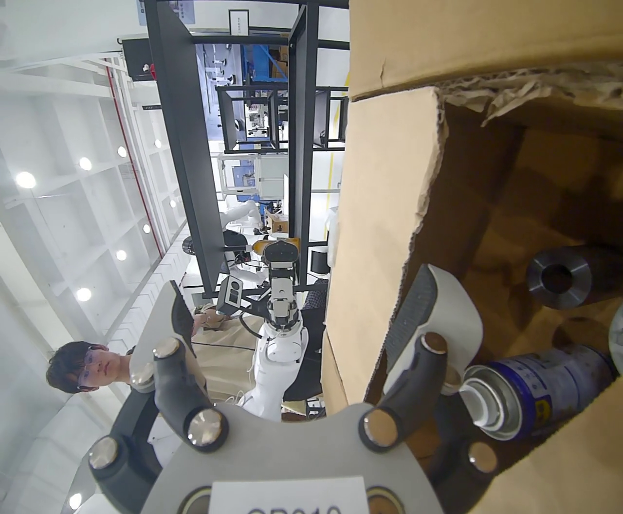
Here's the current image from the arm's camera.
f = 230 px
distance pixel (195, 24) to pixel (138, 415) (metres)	3.67
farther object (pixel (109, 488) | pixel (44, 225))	pixel (44, 225)
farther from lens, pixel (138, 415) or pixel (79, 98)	pixel (79, 98)
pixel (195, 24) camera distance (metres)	2.38
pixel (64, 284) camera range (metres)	3.36
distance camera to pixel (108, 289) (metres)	4.18
